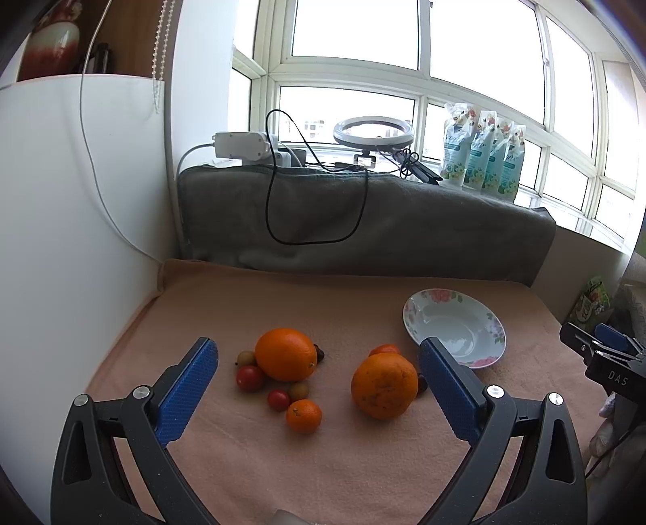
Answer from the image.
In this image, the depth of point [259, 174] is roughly 0.393 metres.
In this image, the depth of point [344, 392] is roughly 0.270 metres.
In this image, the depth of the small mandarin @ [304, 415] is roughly 0.213 metres.
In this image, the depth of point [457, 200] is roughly 0.387 metres.
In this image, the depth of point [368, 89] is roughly 0.912 metres.
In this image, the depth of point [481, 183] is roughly 0.532 metres.
